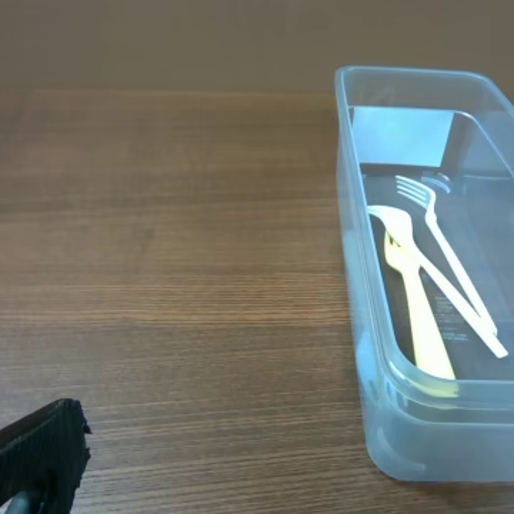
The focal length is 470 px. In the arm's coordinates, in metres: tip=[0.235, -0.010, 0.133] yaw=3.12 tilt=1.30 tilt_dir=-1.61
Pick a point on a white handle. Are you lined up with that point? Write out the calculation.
White handle: at (430, 354)
Going straight down, the gripper lands: below the image
Gap right in the image ≈ 0.083 m
Gap up in the image ≈ 0.125 m
Image right, in the arm's axes = (cos(yaw), sin(yaw)) = (cos(3.12), sin(3.12)) = (-1.000, 0.022)
Image up, in the arm's axes = (-sin(yaw), cos(yaw)) = (-0.022, -1.000)
Move = gap right × image right + gap up × image up = 0.083 × (-1.000, 0.022) + 0.125 × (-0.022, -1.000) = (-0.086, -0.123) m
Target = tip + move = (0.235, -0.010) + (-0.086, -0.123) = (0.149, -0.133) m
Length of the move = √((-0.086)² + (-0.123)²) = 0.150 m
Lined up (within 0.02 m)? 0.150 ≥ 0.02, so no
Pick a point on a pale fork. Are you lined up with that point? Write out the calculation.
Pale fork: at (417, 192)
Going straight down, the gripper lands: below the image
Gap right in the image ≈ 0.108 m
Gap up in the image ≈ 0.311 m
Image right, in the arm's axes = (cos(yaw), sin(yaw)) = (cos(3.12), sin(3.12)) = (-1.000, 0.022)
Image up, in the arm's axes = (-sin(yaw), cos(yaw)) = (-0.022, -1.000)
Move = gap right × image right + gap up × image up = 0.108 × (-1.000, 0.022) + 0.311 × (-0.022, -1.000) = (-0.115, -0.309) m
Target = tip + move = (0.235, -0.010) + (-0.115, -0.309) = (0.120, -0.319) m
Length of the move = √((-0.115)² + (-0.309)²) = 0.330 m
Lined up (within 0.02 m)? 0.330 ≥ 0.02, so no
